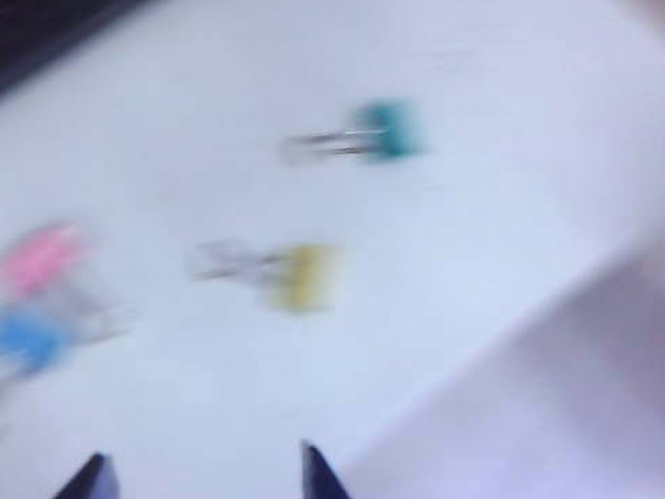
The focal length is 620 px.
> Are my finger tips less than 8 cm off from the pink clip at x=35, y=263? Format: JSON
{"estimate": false}
